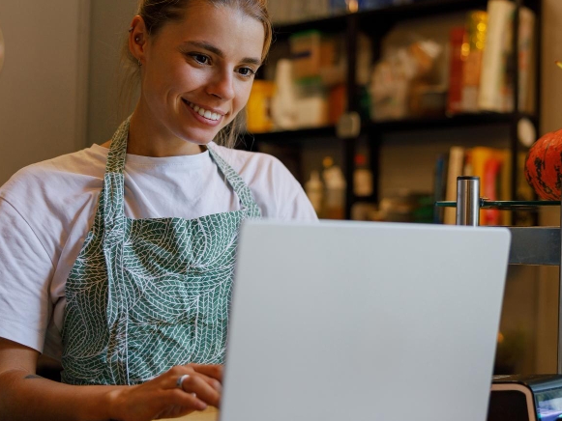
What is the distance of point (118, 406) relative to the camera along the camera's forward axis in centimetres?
111

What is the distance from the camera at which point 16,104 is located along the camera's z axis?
4873 mm

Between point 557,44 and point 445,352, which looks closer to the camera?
point 445,352

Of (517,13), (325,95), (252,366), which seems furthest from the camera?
(325,95)

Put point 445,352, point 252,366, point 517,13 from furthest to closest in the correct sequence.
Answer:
point 517,13, point 445,352, point 252,366

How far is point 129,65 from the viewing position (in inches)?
72.5

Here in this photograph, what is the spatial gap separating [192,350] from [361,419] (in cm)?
73

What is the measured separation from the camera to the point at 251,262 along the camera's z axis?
2.35ft

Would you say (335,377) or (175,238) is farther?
(175,238)

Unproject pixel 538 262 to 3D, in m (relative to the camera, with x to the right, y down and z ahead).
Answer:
(0.36, 0.07, 1.26)

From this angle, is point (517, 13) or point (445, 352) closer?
point (445, 352)

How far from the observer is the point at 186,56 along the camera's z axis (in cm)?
157

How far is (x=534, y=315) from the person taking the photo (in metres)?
3.24

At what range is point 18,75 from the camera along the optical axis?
16.0 feet

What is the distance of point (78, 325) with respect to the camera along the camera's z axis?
1.51 m

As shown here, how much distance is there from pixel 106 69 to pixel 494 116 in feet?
8.47

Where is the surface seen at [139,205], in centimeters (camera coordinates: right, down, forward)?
(-25, -1, 159)

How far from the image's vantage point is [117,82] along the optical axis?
1.93 metres

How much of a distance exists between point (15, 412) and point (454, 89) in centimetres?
231

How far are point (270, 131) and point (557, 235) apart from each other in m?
2.69

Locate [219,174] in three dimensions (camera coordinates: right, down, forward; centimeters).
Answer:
(-12, -7, 171)

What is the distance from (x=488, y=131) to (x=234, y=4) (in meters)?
1.99

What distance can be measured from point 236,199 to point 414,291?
0.89m
